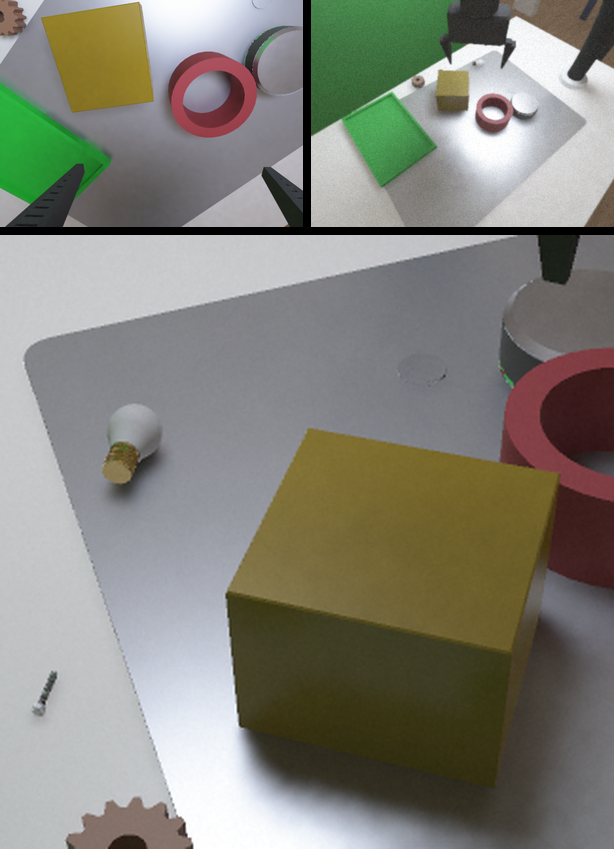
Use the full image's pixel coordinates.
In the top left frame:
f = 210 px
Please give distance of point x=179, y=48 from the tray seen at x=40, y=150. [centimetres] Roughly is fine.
27 centimetres
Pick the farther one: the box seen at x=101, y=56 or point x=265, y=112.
point x=265, y=112
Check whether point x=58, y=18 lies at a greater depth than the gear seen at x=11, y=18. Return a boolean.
false
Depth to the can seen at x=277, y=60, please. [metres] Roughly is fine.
0.26 metres
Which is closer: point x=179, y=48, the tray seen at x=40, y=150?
point x=179, y=48
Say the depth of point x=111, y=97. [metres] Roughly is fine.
0.23 metres
